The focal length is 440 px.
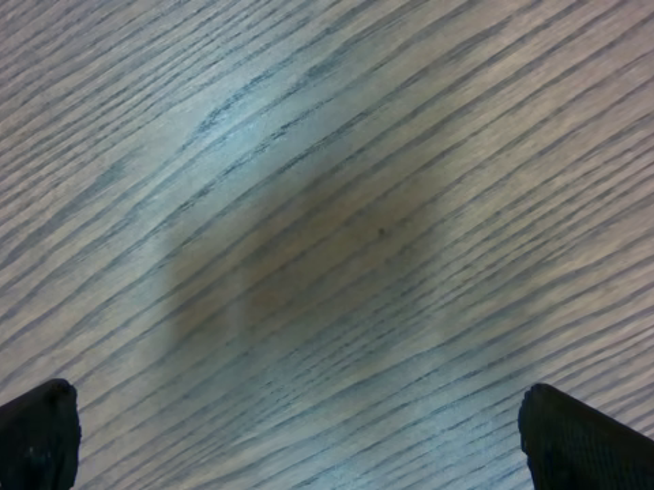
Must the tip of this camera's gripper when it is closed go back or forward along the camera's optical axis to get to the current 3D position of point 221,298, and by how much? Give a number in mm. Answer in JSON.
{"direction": "forward", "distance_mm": 75}

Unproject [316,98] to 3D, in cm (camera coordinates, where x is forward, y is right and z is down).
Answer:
(15.9, -0.4, -5.3)

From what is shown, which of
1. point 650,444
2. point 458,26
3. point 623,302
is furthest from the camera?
point 623,302

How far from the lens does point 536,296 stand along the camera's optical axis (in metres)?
0.18

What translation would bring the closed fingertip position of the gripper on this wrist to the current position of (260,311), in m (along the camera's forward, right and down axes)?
(0.076, -0.022, -0.009)

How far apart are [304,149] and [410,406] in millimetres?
111

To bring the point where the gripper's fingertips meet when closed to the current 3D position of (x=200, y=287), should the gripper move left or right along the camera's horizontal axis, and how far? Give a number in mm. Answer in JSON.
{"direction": "left", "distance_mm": 45}

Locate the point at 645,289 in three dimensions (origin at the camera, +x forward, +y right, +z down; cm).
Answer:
(17.8, 12.5, 1.7)

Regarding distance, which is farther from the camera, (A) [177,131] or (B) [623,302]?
(B) [623,302]

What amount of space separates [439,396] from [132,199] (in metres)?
0.14

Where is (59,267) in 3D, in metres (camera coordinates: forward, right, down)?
(0.164, -0.103, 0.009)

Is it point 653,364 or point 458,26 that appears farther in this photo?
point 653,364

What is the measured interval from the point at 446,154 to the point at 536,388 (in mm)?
95

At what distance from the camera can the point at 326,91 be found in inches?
6.26

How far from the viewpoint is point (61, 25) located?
0.15 m

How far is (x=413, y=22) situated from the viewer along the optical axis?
157 mm

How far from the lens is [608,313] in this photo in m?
0.18

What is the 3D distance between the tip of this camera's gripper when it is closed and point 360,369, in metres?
0.09

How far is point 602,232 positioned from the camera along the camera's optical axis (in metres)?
0.17

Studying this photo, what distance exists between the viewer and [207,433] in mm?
179

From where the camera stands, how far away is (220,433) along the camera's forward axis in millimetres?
179

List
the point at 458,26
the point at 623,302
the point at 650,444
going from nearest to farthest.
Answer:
the point at 650,444
the point at 458,26
the point at 623,302

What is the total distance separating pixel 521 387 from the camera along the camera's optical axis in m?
0.18

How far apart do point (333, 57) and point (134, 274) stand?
0.11 meters

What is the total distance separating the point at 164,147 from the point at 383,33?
8.9 cm

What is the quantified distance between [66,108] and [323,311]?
121mm

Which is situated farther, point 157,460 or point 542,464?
point 157,460
